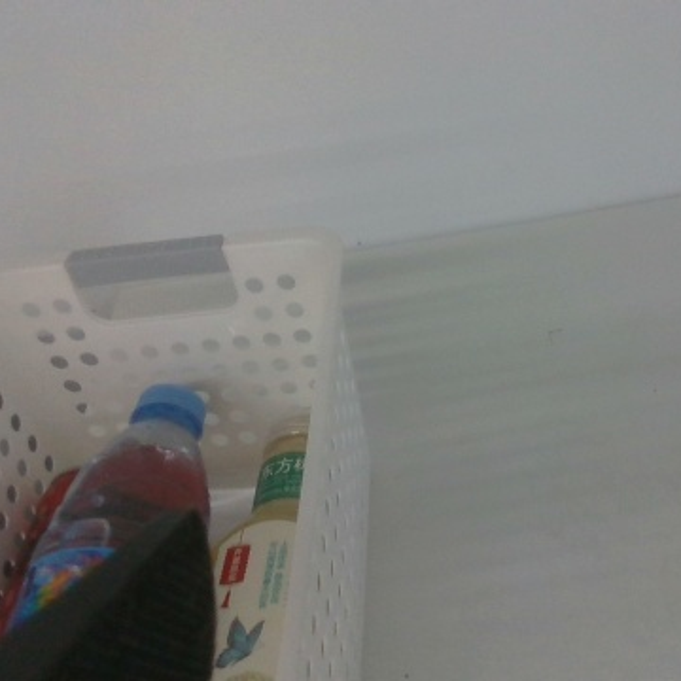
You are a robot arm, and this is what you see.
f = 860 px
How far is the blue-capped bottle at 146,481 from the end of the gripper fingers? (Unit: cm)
26.7 centimeters
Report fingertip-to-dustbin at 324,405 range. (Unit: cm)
20.4 centimeters
